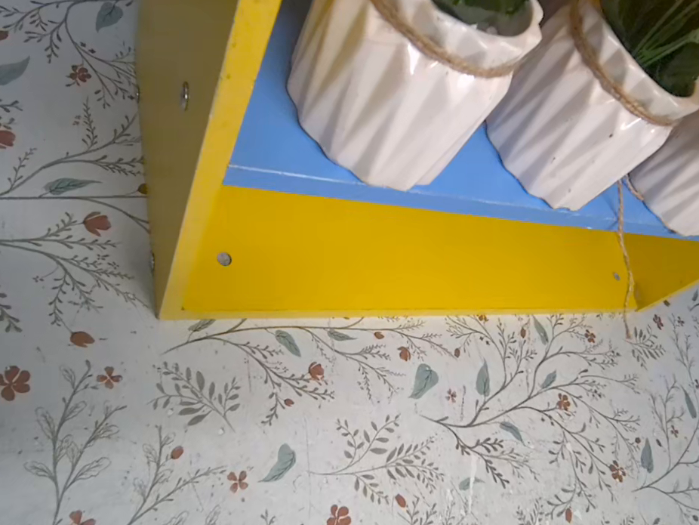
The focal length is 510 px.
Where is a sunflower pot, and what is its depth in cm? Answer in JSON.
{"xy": [399, 79], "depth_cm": 19.4}
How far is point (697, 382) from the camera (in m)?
0.571
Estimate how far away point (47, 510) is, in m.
0.254
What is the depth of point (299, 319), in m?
0.362
